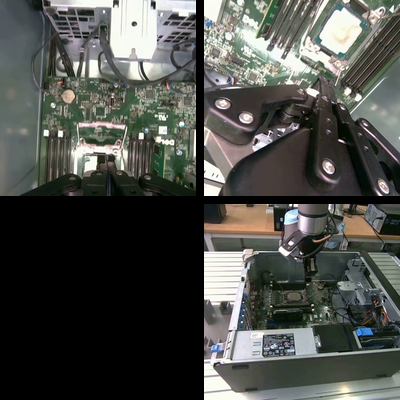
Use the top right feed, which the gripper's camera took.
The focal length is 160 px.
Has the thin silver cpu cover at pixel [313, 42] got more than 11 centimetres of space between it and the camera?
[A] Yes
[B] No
[A] Yes
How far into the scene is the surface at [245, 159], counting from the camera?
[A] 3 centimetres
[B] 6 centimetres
[B] 6 centimetres
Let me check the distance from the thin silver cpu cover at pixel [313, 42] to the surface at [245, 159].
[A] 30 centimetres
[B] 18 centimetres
[B] 18 centimetres
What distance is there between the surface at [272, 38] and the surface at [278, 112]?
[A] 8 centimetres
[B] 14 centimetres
[B] 14 centimetres
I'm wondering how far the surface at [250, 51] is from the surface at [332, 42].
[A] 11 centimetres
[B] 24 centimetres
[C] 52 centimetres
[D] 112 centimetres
[A] 11 centimetres
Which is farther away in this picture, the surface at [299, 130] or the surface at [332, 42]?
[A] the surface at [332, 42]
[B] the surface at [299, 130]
[A] the surface at [332, 42]
